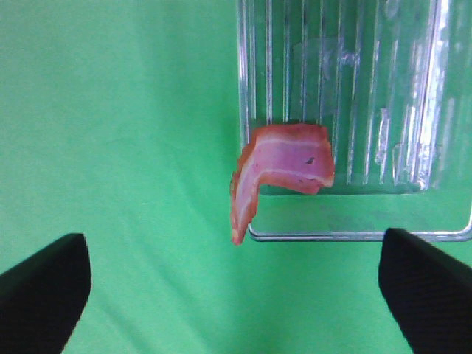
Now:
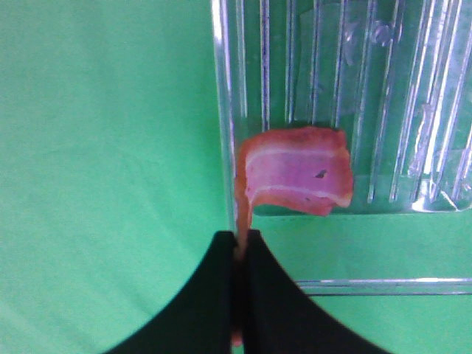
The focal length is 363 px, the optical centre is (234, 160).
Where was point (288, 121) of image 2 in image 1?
[285, 120]
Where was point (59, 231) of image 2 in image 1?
[108, 207]
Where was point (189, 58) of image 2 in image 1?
[216, 73]
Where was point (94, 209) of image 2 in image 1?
[137, 188]
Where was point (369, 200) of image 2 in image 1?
[348, 183]
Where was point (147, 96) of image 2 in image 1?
[185, 100]
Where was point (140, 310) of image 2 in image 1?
[165, 279]
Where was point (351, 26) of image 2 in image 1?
[327, 53]
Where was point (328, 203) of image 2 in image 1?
[316, 184]
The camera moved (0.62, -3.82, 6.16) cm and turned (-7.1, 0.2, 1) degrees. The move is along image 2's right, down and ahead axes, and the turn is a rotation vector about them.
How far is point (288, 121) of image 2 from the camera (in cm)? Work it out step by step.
Match in image 1: (285, 120)
Lens distortion: small
With the camera's turn undone = (285, 120) rotated by (7.1, -0.2, -1) degrees = (284, 73)
Parallax in y = 73 - 121 = -48 px
Pixels from centre = 73 - 160 = -87 px
Depth = (focal length * move down - pixels from centre * move ahead) / parallax = (363 * (-3.82) - (-87) * 6.16) / (-48) = (-1386.66 - (-535.92)) / (-48) = -850.74 / (-48) = 17.7 cm
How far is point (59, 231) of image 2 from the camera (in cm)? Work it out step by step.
Match in image 1: (108, 207)
Lens distortion: small
With the camera's turn undone = (108, 207) rotated by (7.1, -0.2, -1) degrees = (108, 164)
Parallax in y = 164 - 231 = -67 px
Pixels from centre = 164 - 160 = 4 px
Depth = (focal length * move down - pixels from centre * move ahead) / parallax = (363 * (-3.82) - 4 * 6.16) / (-67) = (-1386.66 - 24.64) / (-67) = -1411.3 / (-67) = 21.1 cm
